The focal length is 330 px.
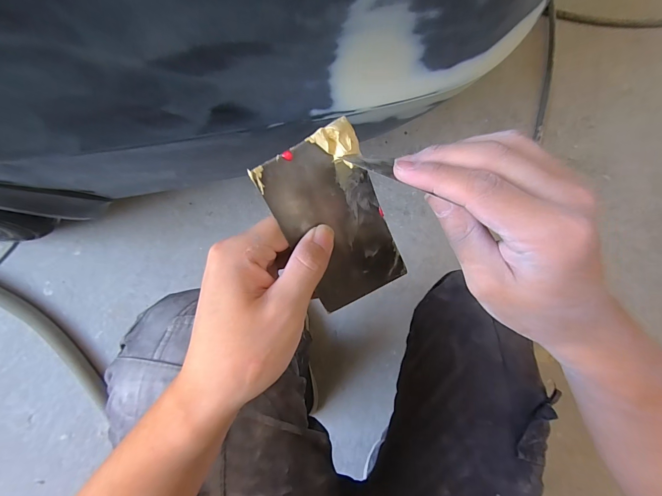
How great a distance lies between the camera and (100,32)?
209mm

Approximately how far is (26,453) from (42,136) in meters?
0.760

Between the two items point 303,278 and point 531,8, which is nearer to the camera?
point 303,278

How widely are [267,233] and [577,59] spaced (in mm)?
988

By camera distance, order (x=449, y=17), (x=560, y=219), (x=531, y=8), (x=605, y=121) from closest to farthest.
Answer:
(x=560, y=219) < (x=449, y=17) < (x=531, y=8) < (x=605, y=121)

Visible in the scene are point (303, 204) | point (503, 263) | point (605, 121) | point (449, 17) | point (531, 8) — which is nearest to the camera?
point (503, 263)

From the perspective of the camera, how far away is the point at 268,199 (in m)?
0.193

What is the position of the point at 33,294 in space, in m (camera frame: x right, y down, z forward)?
(-0.660, 0.104, 0.741)

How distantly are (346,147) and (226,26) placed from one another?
111mm

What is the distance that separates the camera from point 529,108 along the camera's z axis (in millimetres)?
792

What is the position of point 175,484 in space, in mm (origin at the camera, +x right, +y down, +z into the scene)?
(-88, 134, 189)

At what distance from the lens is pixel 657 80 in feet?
2.619

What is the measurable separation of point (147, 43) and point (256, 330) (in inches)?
7.94

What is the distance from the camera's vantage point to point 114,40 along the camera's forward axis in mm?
215

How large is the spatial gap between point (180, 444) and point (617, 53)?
1164 mm

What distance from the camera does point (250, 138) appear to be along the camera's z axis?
32.0 cm

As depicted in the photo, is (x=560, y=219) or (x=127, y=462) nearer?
(x=560, y=219)

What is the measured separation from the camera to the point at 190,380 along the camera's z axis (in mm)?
185

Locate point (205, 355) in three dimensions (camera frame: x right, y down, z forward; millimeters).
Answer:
(-68, 59, 182)

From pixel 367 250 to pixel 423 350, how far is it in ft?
0.968

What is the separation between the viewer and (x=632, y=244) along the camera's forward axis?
0.724 m

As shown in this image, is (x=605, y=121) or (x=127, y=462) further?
(x=605, y=121)

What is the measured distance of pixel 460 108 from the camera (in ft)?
2.649
